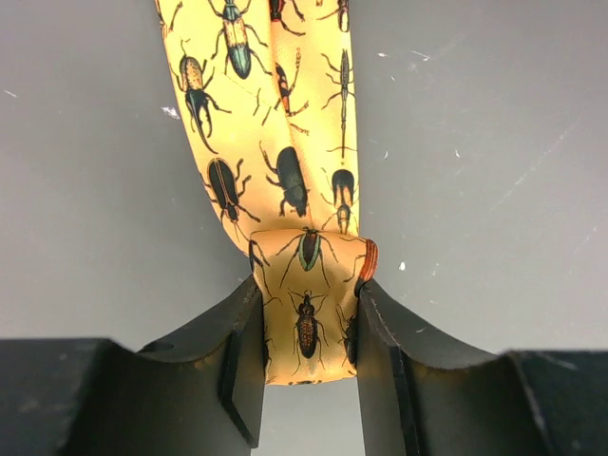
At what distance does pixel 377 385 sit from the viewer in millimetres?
87

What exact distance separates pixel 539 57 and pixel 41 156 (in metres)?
0.184

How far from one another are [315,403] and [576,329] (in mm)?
116

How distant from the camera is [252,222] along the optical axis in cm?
13.0

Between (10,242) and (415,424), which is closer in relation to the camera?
(415,424)

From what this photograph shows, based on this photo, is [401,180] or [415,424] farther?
[401,180]

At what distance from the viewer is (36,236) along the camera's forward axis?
0.484 feet

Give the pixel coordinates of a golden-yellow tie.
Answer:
(285, 142)

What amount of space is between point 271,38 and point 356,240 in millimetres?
71

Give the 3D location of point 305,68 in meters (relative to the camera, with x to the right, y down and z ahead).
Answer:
(-0.001, -0.053, 0.122)

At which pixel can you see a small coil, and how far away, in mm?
(306, 275), 119 mm

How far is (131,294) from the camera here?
6.06 inches

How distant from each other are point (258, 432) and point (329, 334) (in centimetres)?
3.7

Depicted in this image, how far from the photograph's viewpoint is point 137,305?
0.510 ft

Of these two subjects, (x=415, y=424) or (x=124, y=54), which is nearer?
(x=415, y=424)

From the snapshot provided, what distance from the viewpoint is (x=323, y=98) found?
12.5cm

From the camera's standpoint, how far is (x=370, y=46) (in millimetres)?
127

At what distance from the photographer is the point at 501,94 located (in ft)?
0.426

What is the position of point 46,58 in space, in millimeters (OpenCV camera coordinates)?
(-93, -60, 129)
